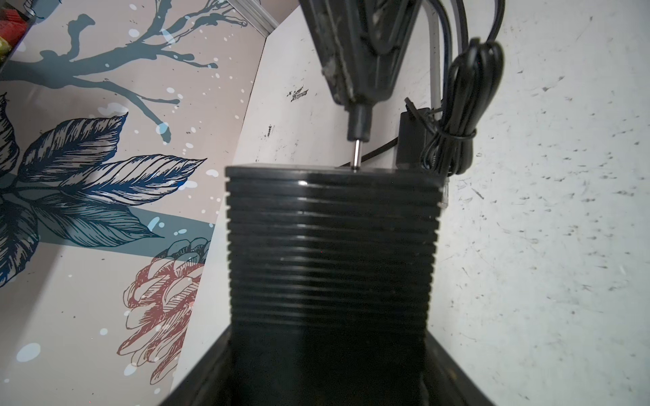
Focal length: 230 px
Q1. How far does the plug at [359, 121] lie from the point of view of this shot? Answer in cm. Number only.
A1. 7.7

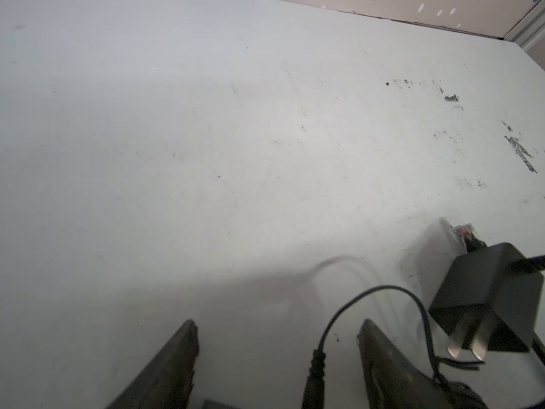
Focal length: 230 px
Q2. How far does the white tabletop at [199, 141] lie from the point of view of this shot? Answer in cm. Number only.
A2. 14.2

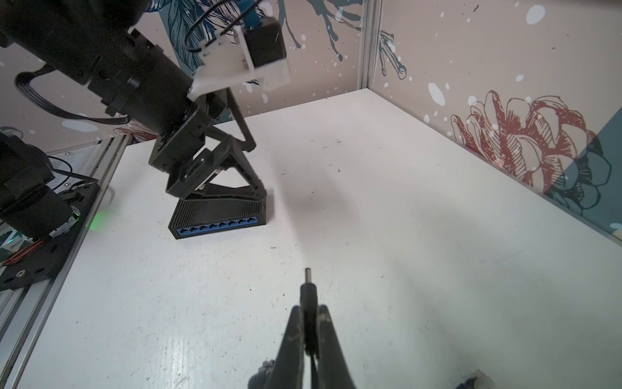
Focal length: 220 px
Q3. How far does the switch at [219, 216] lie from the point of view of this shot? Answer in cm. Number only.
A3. 33.0

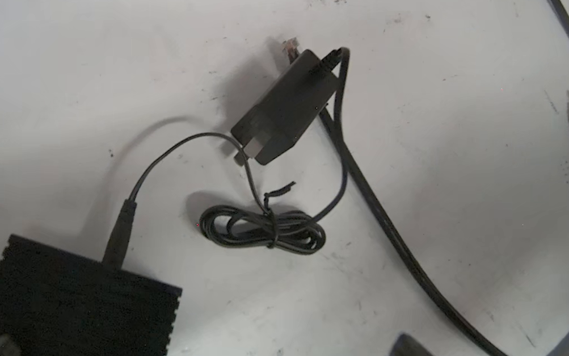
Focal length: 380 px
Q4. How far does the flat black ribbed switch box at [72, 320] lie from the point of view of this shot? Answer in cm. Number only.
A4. 12.4

